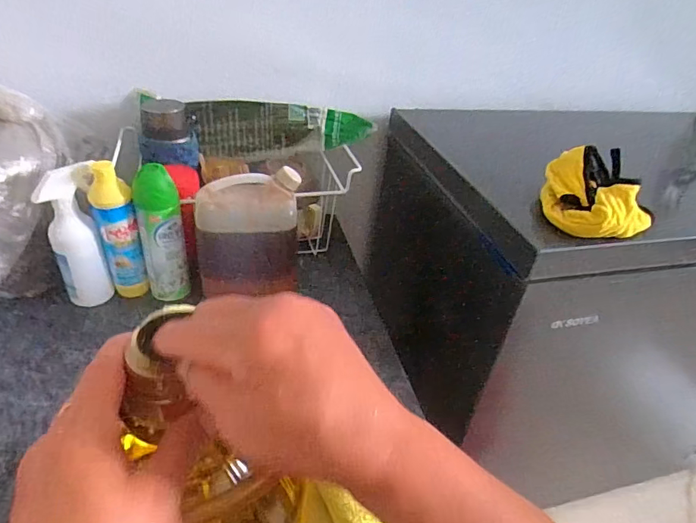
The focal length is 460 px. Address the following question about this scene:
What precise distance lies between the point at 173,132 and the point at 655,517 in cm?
159.7

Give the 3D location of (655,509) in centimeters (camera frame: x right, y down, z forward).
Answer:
(86.8, 69.9, 130.1)

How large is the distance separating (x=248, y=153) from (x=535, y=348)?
38.97 inches

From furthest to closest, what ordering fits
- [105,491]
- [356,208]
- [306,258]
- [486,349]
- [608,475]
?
[608,475]
[356,208]
[306,258]
[486,349]
[105,491]

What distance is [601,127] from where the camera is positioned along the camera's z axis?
1.246 meters

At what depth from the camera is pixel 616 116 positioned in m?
1.225

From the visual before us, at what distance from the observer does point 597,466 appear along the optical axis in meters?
1.456

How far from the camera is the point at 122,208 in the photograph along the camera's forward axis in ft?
2.286

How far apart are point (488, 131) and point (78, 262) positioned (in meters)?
1.026

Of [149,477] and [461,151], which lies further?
[461,151]

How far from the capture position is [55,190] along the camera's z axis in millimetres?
663

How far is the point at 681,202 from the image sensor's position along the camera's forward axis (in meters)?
1.595

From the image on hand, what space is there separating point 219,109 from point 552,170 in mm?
622

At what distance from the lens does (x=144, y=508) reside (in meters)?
0.188

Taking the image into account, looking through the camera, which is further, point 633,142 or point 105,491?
point 633,142

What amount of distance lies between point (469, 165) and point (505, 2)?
408 mm

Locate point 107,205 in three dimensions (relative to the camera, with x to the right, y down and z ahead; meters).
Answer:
(-0.357, -0.083, 0.684)

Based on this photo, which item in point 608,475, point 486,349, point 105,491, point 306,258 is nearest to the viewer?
point 105,491

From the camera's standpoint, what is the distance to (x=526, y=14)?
3.805ft

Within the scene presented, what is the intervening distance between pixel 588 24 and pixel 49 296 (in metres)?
1.323

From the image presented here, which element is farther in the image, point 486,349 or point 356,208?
point 356,208

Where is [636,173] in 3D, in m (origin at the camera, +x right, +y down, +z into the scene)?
(0.859, -0.261, 1.374)

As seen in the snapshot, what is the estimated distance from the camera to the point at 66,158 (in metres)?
0.754
